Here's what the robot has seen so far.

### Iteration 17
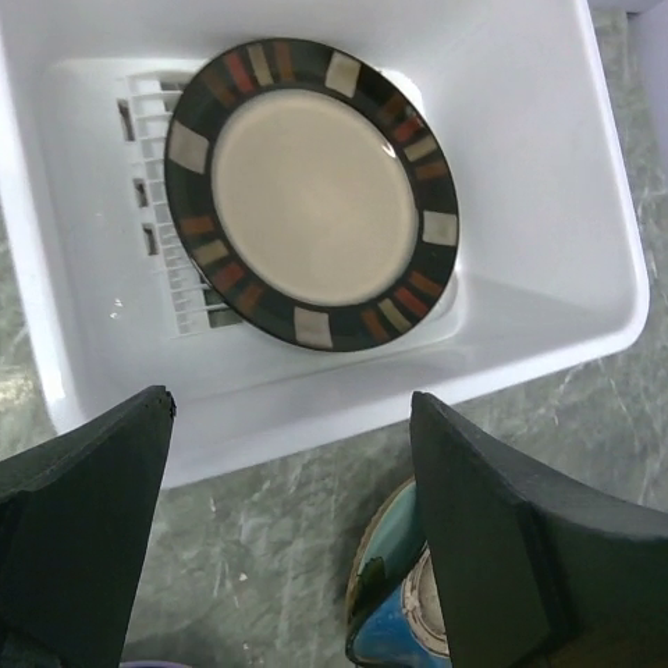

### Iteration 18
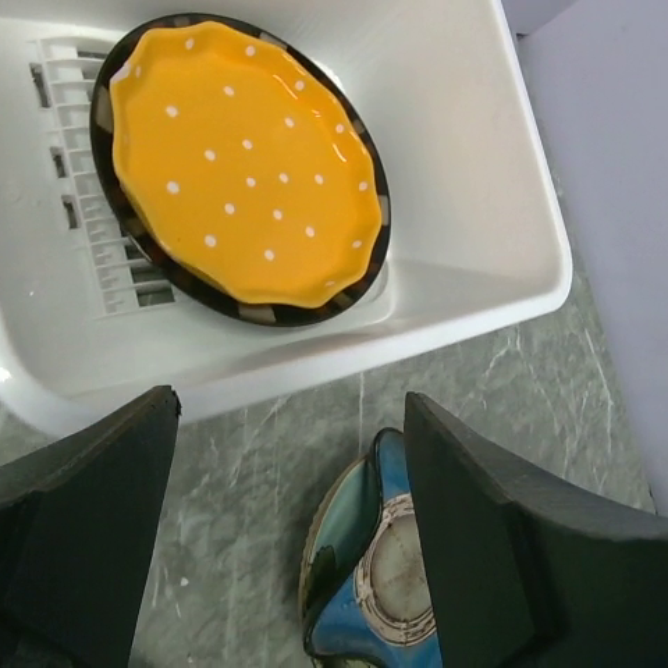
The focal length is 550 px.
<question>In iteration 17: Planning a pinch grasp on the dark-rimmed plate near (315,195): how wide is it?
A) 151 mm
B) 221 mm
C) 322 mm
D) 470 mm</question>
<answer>B)</answer>
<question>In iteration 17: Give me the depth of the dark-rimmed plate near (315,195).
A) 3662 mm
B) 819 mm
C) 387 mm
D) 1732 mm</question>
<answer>C)</answer>
